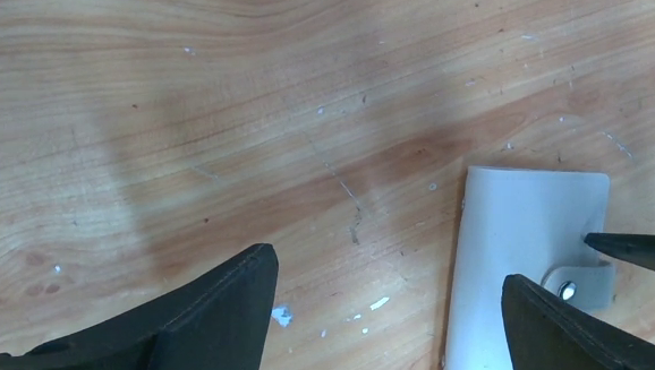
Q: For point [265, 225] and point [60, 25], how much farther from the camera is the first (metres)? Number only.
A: 0.025
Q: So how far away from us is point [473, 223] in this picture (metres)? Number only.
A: 0.201
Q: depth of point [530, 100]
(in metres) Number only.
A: 0.207
